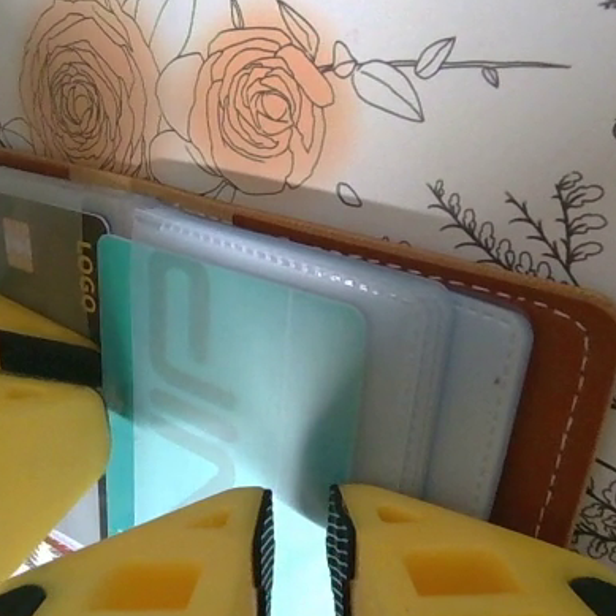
Query: Horizontally speaking, is the teal credit card right of the tool tip? Return a boolean.
Result: False
Query: Horizontally speaking, is the brown card holder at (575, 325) right of the tool tip? Return a boolean.
Result: True
Query: Determine, in the wrist camera frame, whether the TCP must shift up or down to point straight at the teal credit card.
Result: up
Query: How far ahead, along the approach direction, is the teal credit card from the gripper fingers? In inches, please. Leave out the unit.
Result: 0.6
